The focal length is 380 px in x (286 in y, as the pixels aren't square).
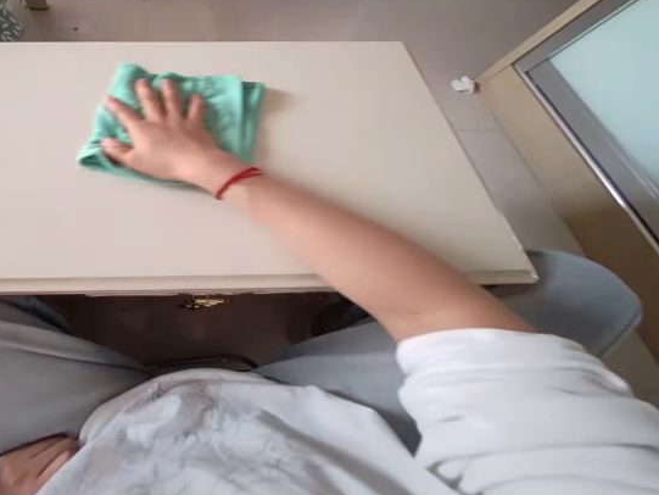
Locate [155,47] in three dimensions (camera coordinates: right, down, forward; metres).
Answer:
(-0.197, -0.330, 0.394)

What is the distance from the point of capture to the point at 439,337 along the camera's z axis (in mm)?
294

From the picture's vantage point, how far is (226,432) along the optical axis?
0.363m

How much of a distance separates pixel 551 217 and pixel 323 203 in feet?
4.477

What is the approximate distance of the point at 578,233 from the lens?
1489 millimetres

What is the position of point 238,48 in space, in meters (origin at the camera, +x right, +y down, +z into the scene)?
(-0.095, -0.331, 0.433)

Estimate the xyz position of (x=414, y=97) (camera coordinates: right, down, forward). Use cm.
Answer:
(10.1, -23.6, 49.6)

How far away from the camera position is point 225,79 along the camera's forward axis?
383 mm

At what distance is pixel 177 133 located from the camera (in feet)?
1.032

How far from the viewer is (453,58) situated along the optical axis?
2.167 meters

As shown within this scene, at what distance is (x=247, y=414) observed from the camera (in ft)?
1.335

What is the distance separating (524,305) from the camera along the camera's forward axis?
19.14 inches

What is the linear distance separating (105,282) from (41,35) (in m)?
1.339

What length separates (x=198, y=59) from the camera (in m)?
0.399

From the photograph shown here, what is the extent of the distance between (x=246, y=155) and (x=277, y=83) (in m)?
0.149

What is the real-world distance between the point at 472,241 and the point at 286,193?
206 mm
